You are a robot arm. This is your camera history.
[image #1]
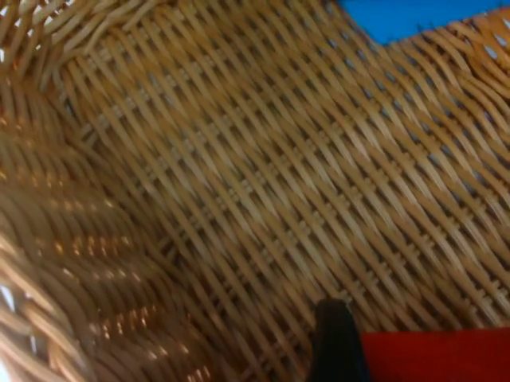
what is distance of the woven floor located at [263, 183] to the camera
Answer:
roughly 0.165 m
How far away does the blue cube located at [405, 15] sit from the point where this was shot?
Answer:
roughly 0.174 m
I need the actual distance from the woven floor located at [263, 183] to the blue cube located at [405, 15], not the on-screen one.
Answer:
roughly 0.079 m
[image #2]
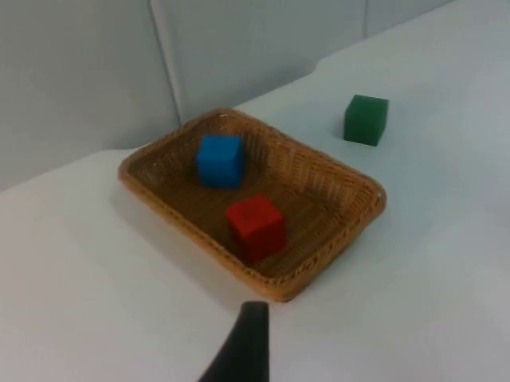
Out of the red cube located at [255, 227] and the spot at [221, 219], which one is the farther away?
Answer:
the spot at [221, 219]
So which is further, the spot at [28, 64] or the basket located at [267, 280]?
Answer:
the spot at [28, 64]
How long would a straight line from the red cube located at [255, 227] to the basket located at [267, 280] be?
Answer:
roughly 0.074 m
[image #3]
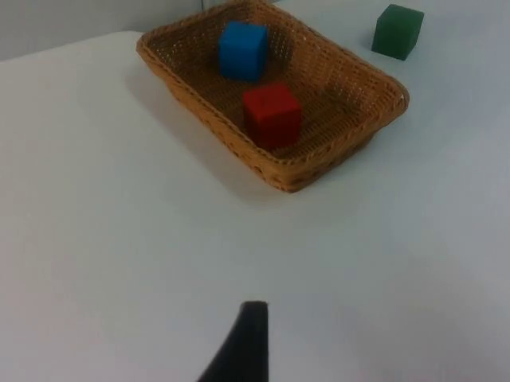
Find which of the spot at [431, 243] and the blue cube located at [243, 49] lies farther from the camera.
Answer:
the blue cube located at [243, 49]
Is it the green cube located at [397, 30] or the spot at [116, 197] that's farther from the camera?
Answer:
the green cube located at [397, 30]
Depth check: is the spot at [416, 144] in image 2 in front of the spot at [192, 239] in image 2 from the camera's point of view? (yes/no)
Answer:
no
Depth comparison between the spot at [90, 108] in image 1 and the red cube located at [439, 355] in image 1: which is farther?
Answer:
the spot at [90, 108] in image 1
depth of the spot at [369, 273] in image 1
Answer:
roughly 0.154 m
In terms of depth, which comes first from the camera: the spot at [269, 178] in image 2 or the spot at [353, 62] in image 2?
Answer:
the spot at [269, 178] in image 2
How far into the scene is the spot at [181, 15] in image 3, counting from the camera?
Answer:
roughly 0.750 m
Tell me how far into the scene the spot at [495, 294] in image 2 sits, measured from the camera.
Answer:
roughly 0.512 m
